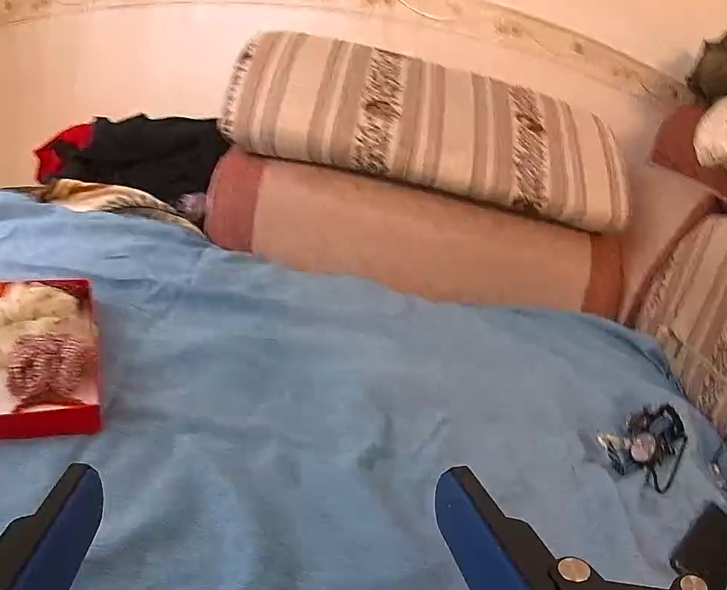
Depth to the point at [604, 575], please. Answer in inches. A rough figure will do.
12 inches
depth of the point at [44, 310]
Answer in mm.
419 millimeters
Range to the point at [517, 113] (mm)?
828 millimeters
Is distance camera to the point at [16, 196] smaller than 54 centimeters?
no
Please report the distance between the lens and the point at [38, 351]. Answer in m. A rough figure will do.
0.36 meters
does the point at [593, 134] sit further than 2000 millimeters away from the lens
no
